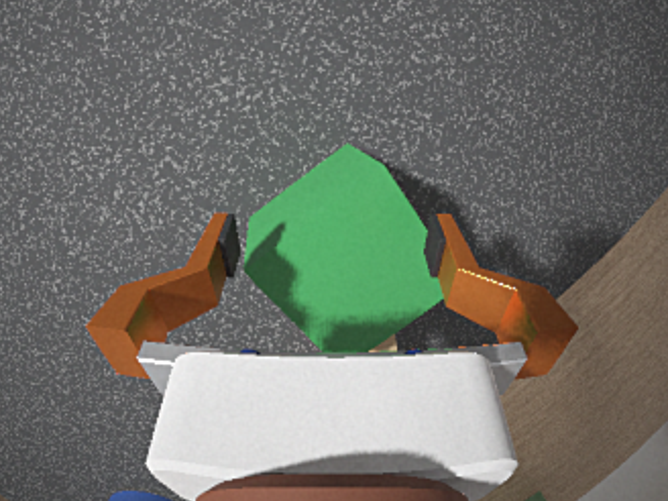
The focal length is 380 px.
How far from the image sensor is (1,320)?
0.192m

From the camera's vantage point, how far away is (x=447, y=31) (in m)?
0.174

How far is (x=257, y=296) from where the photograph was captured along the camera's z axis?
0.215 metres

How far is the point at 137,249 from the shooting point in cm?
19.2

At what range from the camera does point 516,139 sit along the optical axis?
205 mm

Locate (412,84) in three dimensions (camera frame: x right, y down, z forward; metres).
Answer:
(0.041, -0.086, 0.183)

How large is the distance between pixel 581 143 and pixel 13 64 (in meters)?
0.356

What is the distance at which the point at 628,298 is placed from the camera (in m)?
1.670

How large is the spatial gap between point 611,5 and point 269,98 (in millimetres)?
249

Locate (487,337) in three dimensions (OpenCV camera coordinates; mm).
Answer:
(112, 65, 261)

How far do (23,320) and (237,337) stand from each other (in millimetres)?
153

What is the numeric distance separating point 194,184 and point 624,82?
0.979 ft

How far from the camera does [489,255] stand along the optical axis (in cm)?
23.3

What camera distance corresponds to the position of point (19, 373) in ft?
0.690
